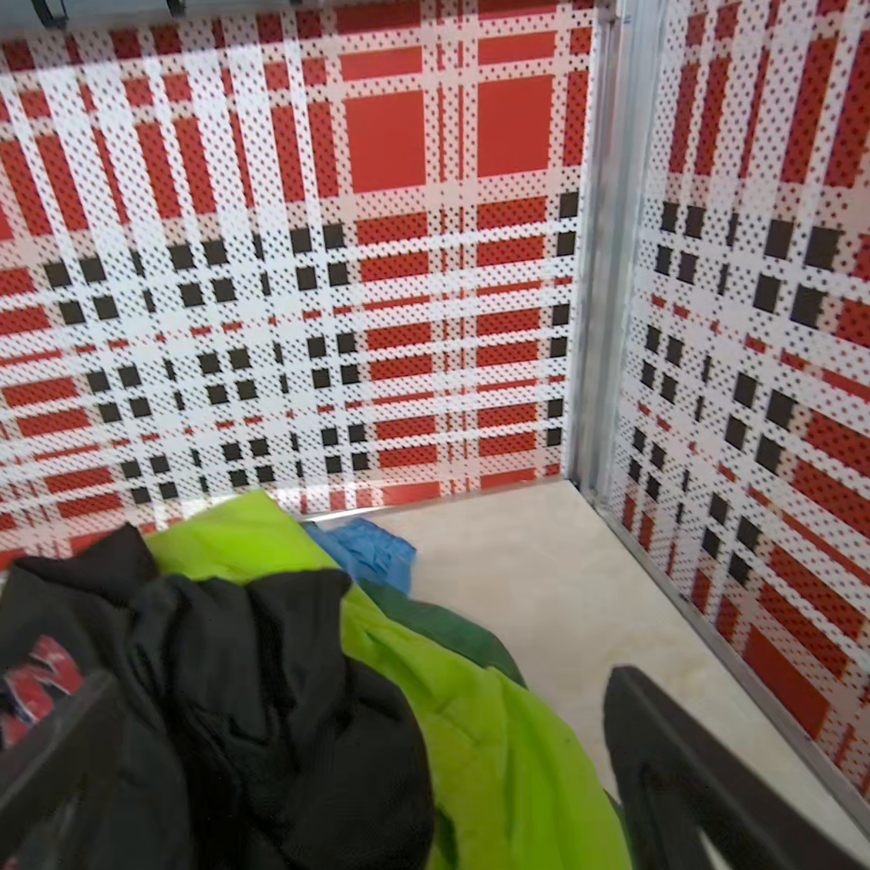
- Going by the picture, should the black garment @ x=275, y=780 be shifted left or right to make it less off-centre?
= right
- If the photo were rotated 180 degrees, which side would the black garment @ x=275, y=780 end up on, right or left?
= right
